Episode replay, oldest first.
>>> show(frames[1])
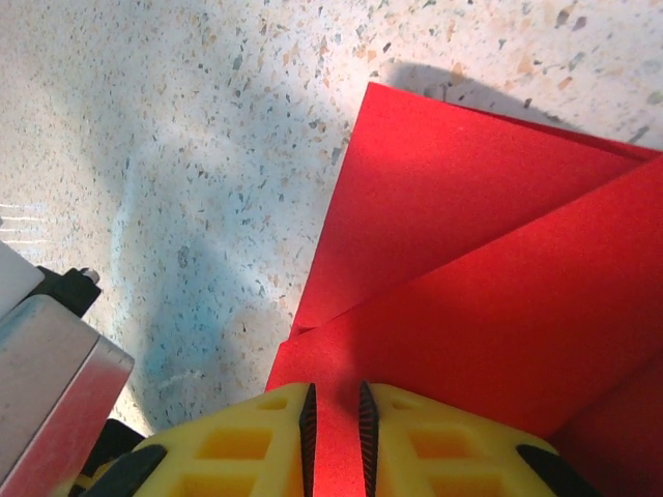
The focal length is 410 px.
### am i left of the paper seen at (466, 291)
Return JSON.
{"answer": true}

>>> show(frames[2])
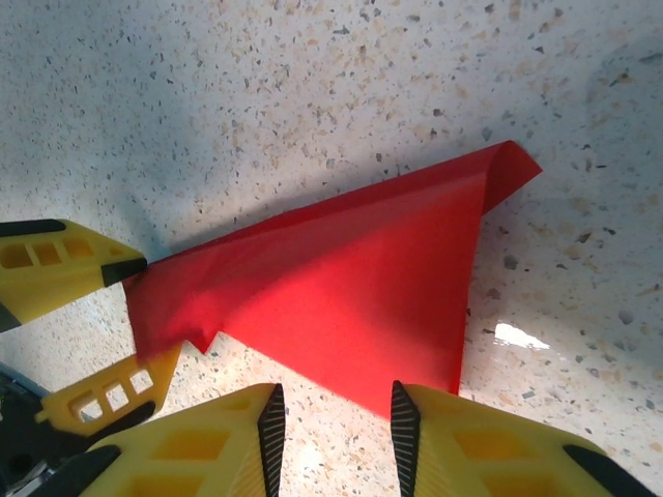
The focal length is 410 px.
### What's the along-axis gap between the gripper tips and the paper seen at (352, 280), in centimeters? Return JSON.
{"answer_cm": 4.4}

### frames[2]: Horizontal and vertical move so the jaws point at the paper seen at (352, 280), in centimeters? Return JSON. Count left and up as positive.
{"left_cm": -0.5, "up_cm": 0.7}

